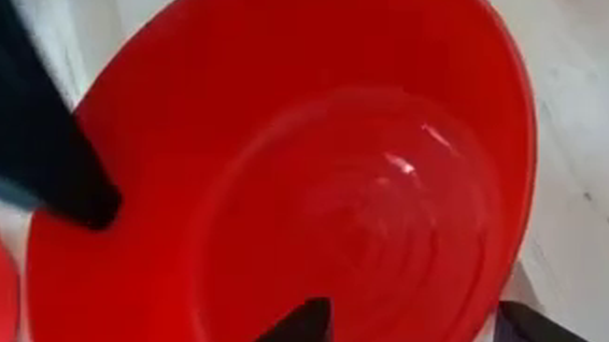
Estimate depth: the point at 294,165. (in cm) 16.3 centimeters
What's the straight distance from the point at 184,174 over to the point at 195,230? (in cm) 1.6 centimeters
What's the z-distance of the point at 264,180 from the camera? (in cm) 16.7 centimeters
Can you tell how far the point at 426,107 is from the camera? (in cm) 14.6 centimeters
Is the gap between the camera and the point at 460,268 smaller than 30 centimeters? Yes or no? yes
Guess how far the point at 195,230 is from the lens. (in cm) 17.1 centimeters
